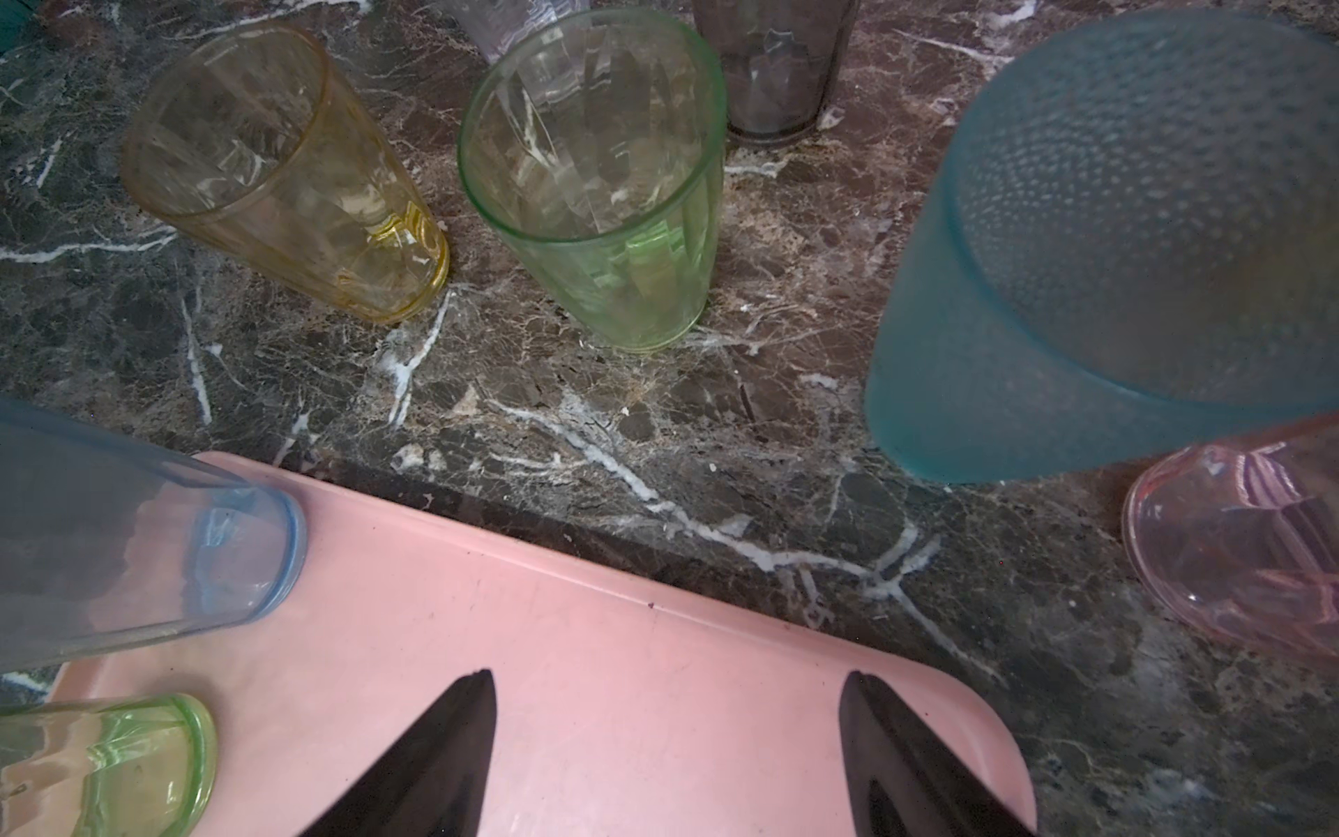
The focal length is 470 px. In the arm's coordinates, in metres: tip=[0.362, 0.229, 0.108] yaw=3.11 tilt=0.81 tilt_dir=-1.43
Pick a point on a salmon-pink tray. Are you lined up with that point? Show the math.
Salmon-pink tray: pixel (667, 699)
Going straight down, the gripper lands at: (701, 656)
Gap right in the picture: about -0.014 m
Gap up in the picture: about -0.014 m
Picture right, in the arm's axes = (cos(yaw), sin(yaw)) = (cos(3.11), sin(3.11)) = (-1.000, 0.032)
Picture up, in the arm's axes = (-sin(yaw), cos(yaw)) = (-0.032, -1.000)
Move = gap right * picture right + gap up * picture up = -0.014 * (-1.000, 0.032) + (-0.014) * (-0.032, -1.000) = (0.014, 0.014) m
Goal = tip + move = (0.362, 0.229) + (0.014, 0.014) = (0.376, 0.243) m
Distance to move = sqrt(0.014^2 + 0.014^2) = 0.01980 m
Lined up (within 0.02 m)? 0.01980 < 0.02, so yes
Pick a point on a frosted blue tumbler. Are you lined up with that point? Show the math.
Frosted blue tumbler: pixel (146, 547)
Going straight down, the gripper lands at: (701, 656)
Gap right in the picture: about -0.177 m
Gap up in the picture: about 0.035 m
Picture right, in the arm's axes = (cos(yaw), sin(yaw)) = (cos(3.11), sin(3.11)) = (-1.000, 0.032)
Picture up, in the arm's axes = (-sin(yaw), cos(yaw)) = (-0.032, -1.000)
Move = gap right * picture right + gap up * picture up = -0.177 * (-1.000, 0.032) + 0.035 * (-0.032, -1.000) = (0.176, -0.041) m
Goal = tip + move = (0.362, 0.229) + (0.176, -0.041) = (0.538, 0.188) m
Distance to move = sqrt(0.176^2 + (-0.041)^2) = 0.181 m
Lined up (within 0.02 m)? 0.181 >= 0.02, so no
